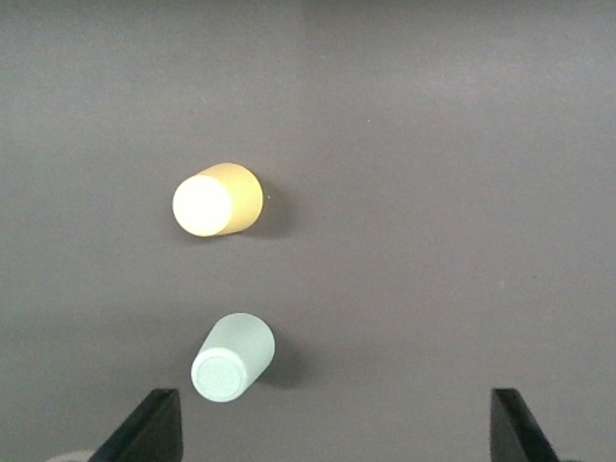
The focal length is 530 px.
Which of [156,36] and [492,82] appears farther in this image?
[156,36]

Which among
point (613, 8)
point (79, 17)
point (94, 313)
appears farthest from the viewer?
point (94, 313)

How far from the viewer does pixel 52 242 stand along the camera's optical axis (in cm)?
62.0

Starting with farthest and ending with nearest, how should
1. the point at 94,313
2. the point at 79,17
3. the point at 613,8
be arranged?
the point at 94,313
the point at 79,17
the point at 613,8

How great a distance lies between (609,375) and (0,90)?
74.1 centimetres

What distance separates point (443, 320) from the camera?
0.578 meters

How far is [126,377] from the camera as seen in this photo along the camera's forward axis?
63.6 centimetres

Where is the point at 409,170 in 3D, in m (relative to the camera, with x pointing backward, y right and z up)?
(-0.557, 0.108, 0.065)

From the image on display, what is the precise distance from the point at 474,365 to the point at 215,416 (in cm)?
30.5

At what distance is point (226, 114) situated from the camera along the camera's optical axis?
1.879ft

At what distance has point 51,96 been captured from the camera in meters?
0.594

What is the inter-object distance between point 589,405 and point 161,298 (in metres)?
0.500

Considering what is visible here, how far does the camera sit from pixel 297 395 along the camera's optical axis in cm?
61.4

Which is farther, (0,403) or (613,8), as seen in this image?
(0,403)

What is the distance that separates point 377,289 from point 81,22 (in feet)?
1.395

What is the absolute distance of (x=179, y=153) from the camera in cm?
58.6

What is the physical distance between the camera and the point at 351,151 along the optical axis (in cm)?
56.2

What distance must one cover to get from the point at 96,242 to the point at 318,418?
32.1 cm

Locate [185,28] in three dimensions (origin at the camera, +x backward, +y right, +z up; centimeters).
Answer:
(-56.4, -12.8, 21.3)

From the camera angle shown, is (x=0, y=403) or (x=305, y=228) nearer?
(x=305, y=228)

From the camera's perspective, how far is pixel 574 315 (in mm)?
559

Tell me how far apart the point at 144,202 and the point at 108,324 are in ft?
0.486

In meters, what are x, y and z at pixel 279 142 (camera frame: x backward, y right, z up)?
(-0.571, -0.030, 0.094)
